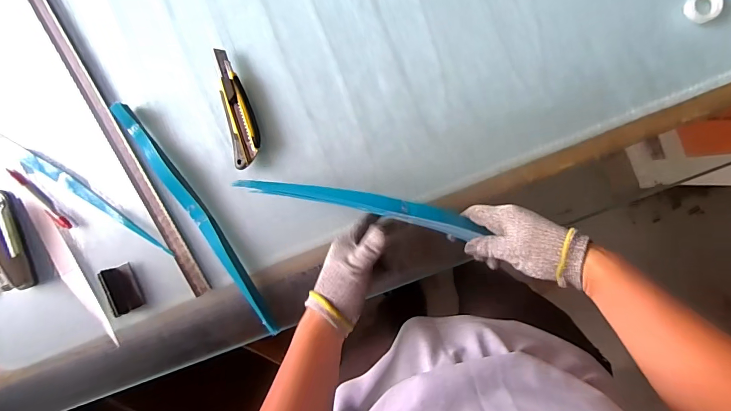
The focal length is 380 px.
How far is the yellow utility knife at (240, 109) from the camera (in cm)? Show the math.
Edge pixels: (222, 49), (246, 168)
Physical size across the view ≈ 16.6 cm
Size in the image = √((246 - 222)² + (168 - 49)²) = 121 px
Depth = focal length · physical size / size in the image = 380 · 16.6 / 121 = 52.1 cm
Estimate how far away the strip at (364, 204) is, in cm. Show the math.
Edge pixels: (255, 180), (490, 234)
Physical size across the view ≈ 28.1 cm
Size in the image = √((490 - 255)² + (234 - 180)²) = 241 px
Depth = focal length · physical size / size in the image = 380 · 28.1 / 241 = 44.3 cm
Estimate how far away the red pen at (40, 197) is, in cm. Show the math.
Edge pixels: (13, 169), (69, 229)
Physical size across the view ≈ 11.9 cm
Size in the image = √((69 - 13)² + (229 - 169)²) = 82 px
Depth = focal length · physical size / size in the image = 380 · 11.9 / 82 = 55.1 cm
